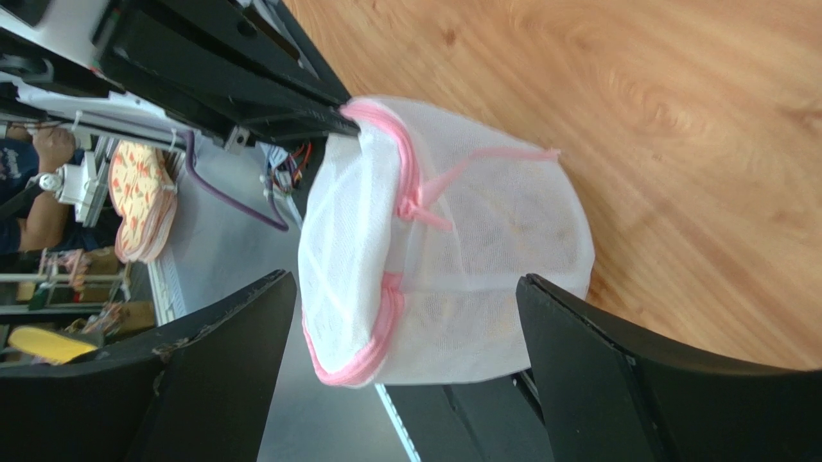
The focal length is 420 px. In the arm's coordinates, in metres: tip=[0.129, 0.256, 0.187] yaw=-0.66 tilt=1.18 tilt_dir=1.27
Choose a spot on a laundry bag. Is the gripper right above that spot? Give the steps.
Laundry bag: at (444, 213)
Spot straight below the gripper: (495, 281)
Offset right in the image ≈ -0.008 m
Offset up in the image ≈ 0.030 m
Image right, in the arm's axes = (cos(yaw), sin(yaw)) = (cos(-0.66), sin(-0.66)) = (0.790, -0.613)
Image up, in the arm's axes = (-sin(yaw), cos(yaw)) = (0.613, 0.790)
Move = offset right × image right + offset up × image up = -0.008 × (0.790, -0.613) + 0.030 × (0.613, 0.790) = (0.012, 0.029) m
Goal = tip + move = (0.129, 0.256) + (0.012, 0.029) = (0.141, 0.285) m
Distance to move = √(0.012² + 0.029²) = 0.031 m
Lined up (within 0.02 m)? 0.031 ≥ 0.02, so no
